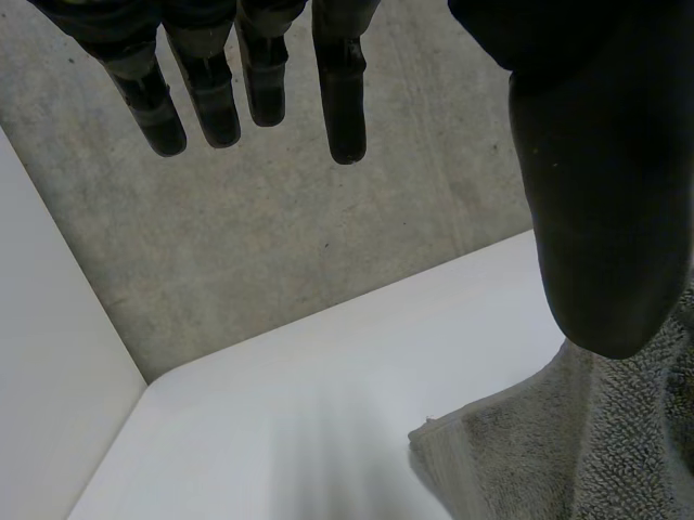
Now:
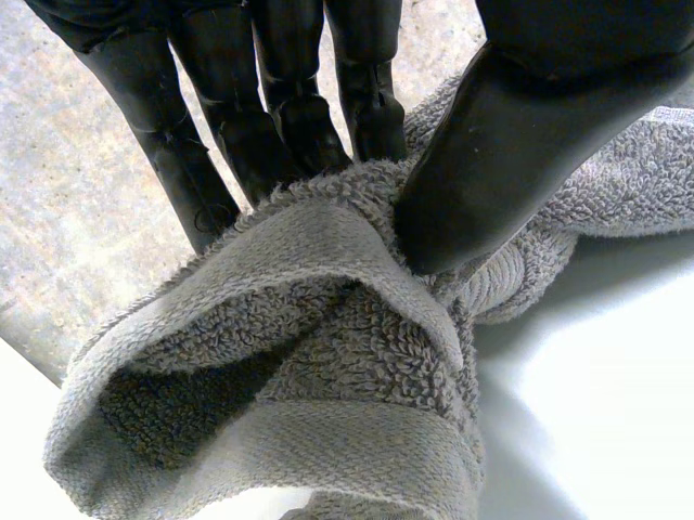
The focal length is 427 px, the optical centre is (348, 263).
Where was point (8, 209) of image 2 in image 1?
[143, 229]
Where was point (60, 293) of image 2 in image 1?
[161, 300]
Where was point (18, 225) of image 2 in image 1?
[147, 243]
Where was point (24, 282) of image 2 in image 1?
[139, 286]
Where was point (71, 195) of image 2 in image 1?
[190, 230]
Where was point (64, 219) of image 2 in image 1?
[180, 246]
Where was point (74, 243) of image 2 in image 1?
[182, 266]
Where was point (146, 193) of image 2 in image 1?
[247, 240]
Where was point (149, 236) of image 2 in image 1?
[238, 274]
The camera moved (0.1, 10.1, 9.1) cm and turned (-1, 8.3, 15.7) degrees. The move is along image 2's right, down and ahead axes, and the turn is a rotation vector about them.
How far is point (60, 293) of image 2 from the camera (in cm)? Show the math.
In image 1: (161, 300)
Lens distortion: small
With the camera's turn undone = (161, 300) rotated by (1, -8.3, -15.7) degrees = (101, 357)
Parallax in y = 357 − 293 = 64 px
Pixels from centre = 357 − 263 = 94 px
Depth = (focal length × move down − pixels from centre × move ahead) ÷ parallax = (427 × 10.1 − 94 × 9.1) ÷ 64 = (4312.7 − 855.4) ÷ 64 = 3457.3 ÷ 64 = 54.0 cm
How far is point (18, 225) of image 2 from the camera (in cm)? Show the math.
In image 1: (147, 243)
Lens distortion: small
With the camera's turn undone = (147, 243) rotated by (1, -8.3, -15.7) degrees = (67, 302)
Parallax in y = 302 − 225 = 77 px
Pixels from centre = 302 − 263 = 39 px
Depth = (focal length × move down − pixels from centre × move ahead) ÷ parallax = (427 × 10.1 − 39 × 9.1) ÷ 77 = (4312.7 − 354.9) ÷ 77 = 3957.8 ÷ 77 = 51.4 cm
